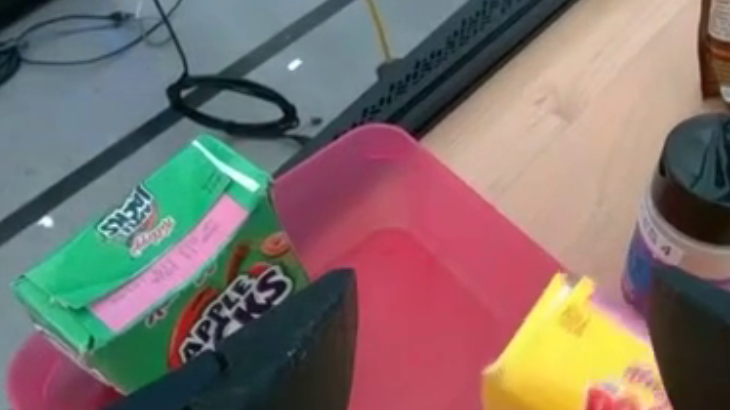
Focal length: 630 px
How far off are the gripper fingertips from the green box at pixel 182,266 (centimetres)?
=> 12.7 cm
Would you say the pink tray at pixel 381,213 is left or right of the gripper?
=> left
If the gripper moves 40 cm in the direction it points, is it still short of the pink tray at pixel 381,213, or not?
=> nope
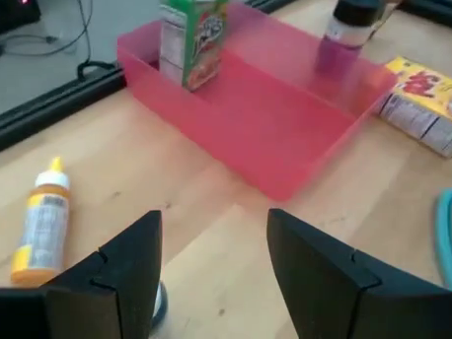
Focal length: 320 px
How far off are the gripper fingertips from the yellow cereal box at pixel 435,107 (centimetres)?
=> 34.1 cm
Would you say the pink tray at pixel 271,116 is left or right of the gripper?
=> right
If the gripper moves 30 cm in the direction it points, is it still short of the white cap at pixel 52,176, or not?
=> nope
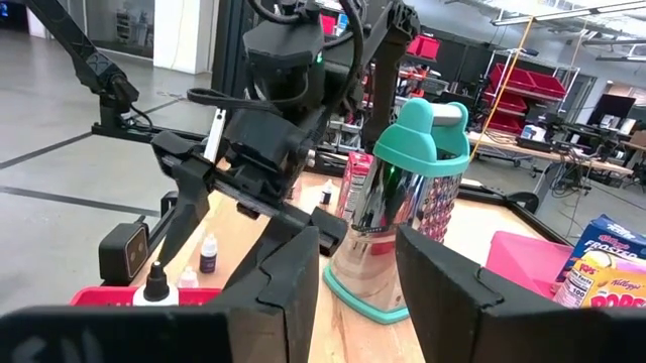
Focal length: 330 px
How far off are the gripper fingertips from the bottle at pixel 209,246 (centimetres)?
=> 30.9 cm
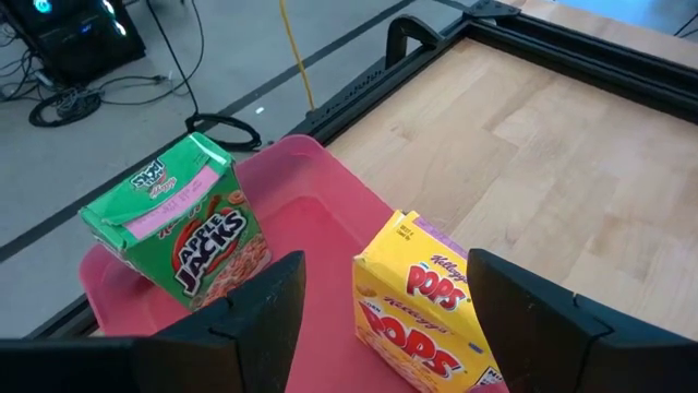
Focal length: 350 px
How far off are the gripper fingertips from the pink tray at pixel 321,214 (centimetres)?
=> 21.4 cm
